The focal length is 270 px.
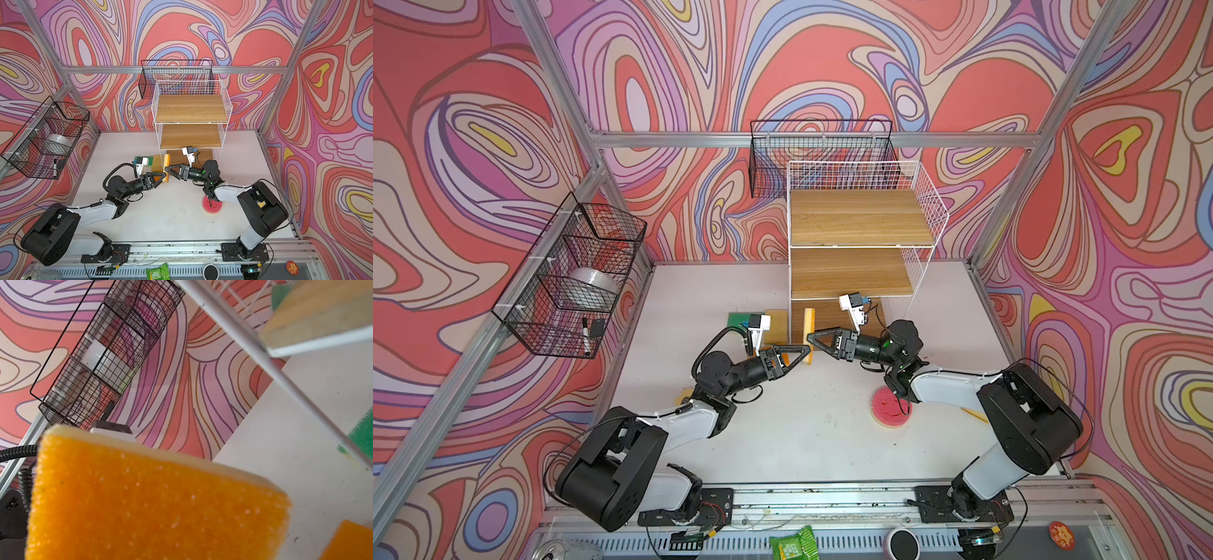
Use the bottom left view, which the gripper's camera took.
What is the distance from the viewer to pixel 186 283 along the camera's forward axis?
0.12 m

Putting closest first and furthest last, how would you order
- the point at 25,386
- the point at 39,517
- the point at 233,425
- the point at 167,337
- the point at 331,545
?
the point at 39,517 < the point at 331,545 < the point at 25,386 < the point at 167,337 < the point at 233,425

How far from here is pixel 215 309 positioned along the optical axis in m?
0.12

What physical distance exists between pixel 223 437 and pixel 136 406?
0.757 ft

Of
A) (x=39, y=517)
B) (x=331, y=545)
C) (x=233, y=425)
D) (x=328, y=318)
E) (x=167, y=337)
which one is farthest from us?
(x=233, y=425)

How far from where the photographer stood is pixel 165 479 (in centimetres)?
6.6

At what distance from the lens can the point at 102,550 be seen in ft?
0.21

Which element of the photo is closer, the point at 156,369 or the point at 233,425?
the point at 156,369

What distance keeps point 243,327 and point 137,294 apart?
531 mm

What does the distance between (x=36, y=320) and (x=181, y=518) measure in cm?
64.6

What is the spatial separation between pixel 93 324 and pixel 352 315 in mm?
578

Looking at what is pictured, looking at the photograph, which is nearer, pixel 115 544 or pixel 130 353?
pixel 115 544

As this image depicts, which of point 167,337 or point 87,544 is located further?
point 167,337

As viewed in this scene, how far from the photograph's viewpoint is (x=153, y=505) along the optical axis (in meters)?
0.07

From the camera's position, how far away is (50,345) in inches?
23.03

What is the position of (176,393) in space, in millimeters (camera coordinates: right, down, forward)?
(-30, -56, 686)

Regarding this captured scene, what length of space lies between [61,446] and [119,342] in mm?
577

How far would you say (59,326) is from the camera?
58.8 cm

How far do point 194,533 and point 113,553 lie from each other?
2.1cm

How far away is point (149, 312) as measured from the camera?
61.3 centimetres

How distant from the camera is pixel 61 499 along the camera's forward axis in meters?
0.06

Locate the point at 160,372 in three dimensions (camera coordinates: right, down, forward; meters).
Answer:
(-0.067, -0.102, 0.670)

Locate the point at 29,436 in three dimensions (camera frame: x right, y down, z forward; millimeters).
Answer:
(-364, 32, 569)
